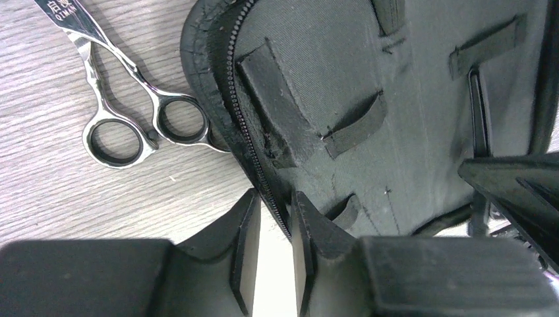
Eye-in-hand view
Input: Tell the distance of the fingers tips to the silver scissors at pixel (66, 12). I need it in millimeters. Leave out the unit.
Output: 113
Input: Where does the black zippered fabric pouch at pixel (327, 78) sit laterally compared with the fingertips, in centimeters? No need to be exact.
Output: right: 3
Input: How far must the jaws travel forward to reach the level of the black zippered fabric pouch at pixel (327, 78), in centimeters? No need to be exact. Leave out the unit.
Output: 4
